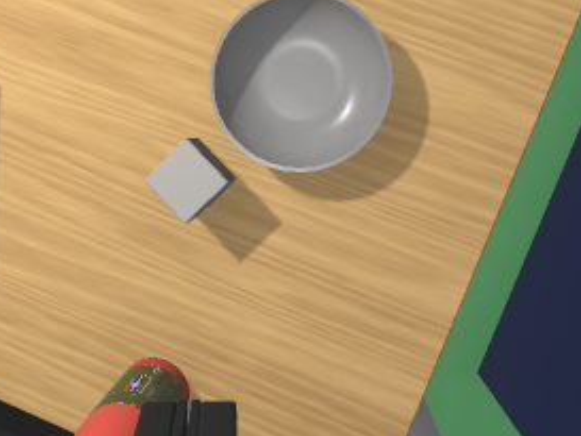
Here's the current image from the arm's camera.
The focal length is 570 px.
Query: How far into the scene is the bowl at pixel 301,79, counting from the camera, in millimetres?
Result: Depth: 417 millimetres.
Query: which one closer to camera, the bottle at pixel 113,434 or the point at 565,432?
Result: Pretty sure it's the bottle at pixel 113,434.
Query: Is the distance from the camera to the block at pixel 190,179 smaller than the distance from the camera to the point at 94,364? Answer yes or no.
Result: Yes
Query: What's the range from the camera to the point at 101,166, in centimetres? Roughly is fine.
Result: Approximately 44 centimetres.
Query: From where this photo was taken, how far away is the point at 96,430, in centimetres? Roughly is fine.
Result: It's about 35 centimetres away.
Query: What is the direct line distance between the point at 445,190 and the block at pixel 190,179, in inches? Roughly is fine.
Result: About 7 inches.
